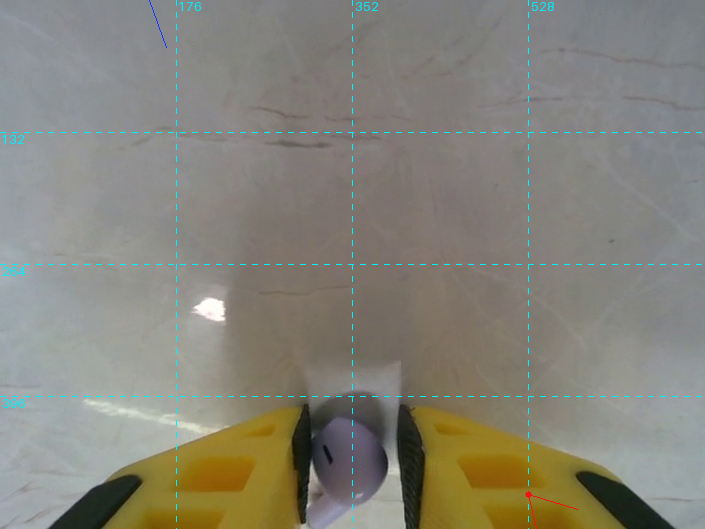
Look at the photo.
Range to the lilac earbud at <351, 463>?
Close to 8.4 centimetres.
